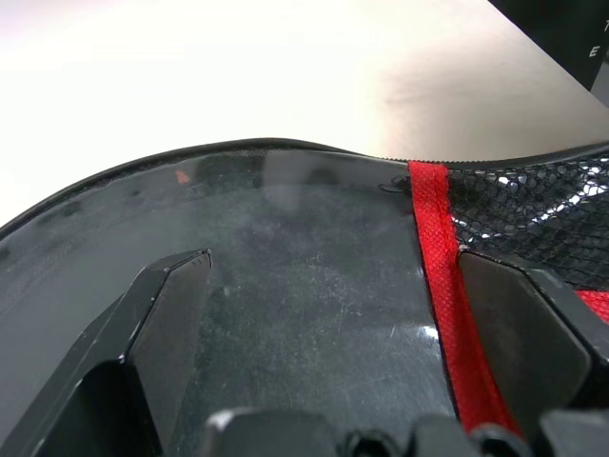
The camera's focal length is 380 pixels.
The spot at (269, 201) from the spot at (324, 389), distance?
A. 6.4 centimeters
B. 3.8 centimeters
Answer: A.
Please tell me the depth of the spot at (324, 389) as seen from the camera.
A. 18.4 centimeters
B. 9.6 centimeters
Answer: B.
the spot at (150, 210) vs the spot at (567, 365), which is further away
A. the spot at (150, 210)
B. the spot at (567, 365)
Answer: A.
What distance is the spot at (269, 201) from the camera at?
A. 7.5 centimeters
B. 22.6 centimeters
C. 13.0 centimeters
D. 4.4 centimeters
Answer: C.
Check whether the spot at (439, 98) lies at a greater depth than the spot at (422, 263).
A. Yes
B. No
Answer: A.
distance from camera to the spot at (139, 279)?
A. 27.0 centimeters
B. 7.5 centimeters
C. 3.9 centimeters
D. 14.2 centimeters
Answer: B.
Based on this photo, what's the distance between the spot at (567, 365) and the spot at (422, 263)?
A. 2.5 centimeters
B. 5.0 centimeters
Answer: B.
